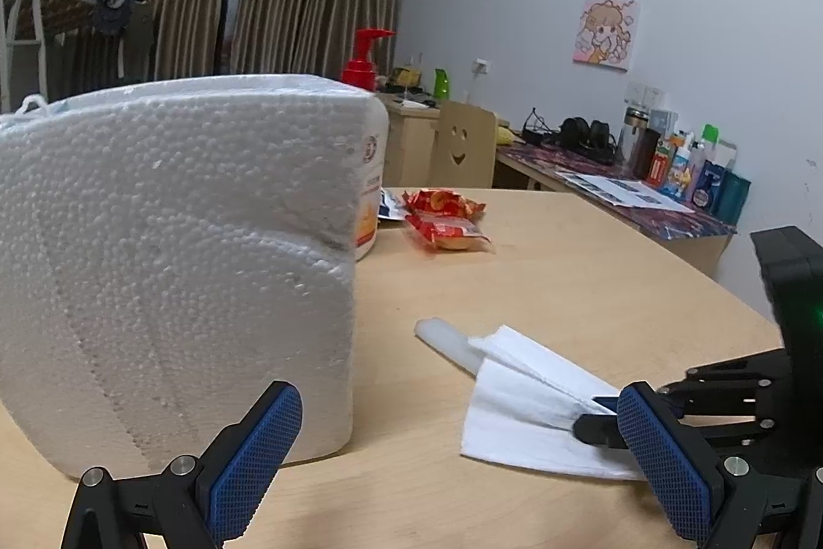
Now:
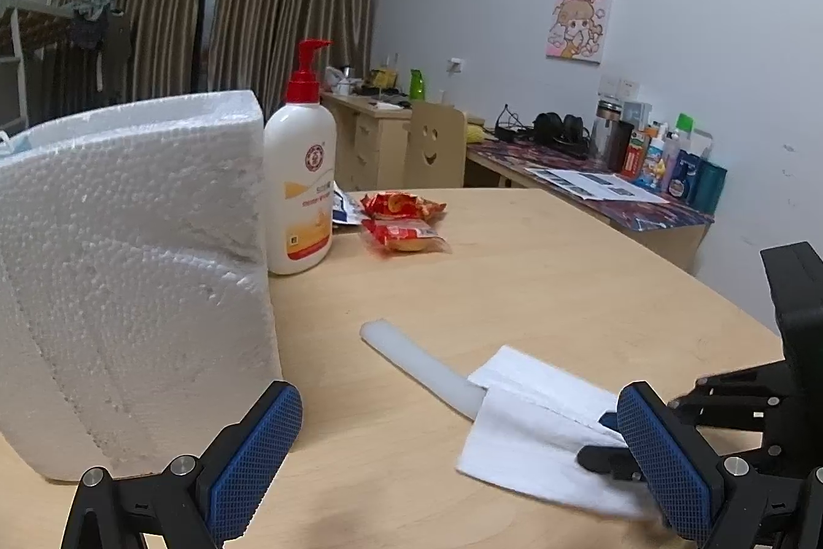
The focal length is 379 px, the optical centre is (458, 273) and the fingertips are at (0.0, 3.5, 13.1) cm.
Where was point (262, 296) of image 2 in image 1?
[351, 288]
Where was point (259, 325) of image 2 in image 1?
[344, 319]
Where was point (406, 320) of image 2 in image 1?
[458, 320]
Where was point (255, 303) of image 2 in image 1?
[344, 295]
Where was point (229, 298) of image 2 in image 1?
[316, 289]
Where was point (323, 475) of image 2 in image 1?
[382, 476]
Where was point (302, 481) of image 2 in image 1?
[361, 482]
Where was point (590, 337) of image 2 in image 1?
[630, 341]
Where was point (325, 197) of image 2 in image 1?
[374, 190]
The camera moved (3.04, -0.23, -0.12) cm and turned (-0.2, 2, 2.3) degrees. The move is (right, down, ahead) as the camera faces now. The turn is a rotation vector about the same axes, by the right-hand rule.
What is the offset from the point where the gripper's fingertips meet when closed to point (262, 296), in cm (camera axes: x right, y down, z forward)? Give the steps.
In image 1: (351, 288)
Lens distortion: too large to triangulate
Depth by eye ≈ 12.3 cm
Right of the camera ≈ -7.0 cm
Down from the camera ≈ 0.8 cm
From the fingertips = (right, down, depth) - fingertips = (-7.0, 0.8, 12.3) - (0.0, 3.5, 13.1) = (-7.0, -2.7, -0.8) cm
Between the fingers? no
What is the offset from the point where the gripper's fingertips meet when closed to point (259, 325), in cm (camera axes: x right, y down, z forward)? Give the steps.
In image 1: (344, 319)
Lens distortion: too large to triangulate
Depth by eye ≈ 12.4 cm
Right of the camera ≈ -7.3 cm
Down from the camera ≈ 1.9 cm
From the fingertips = (right, down, depth) - fingertips = (-7.3, 1.9, 12.4) - (0.0, 3.5, 13.1) = (-7.3, -1.6, -0.7) cm
Between the fingers? no
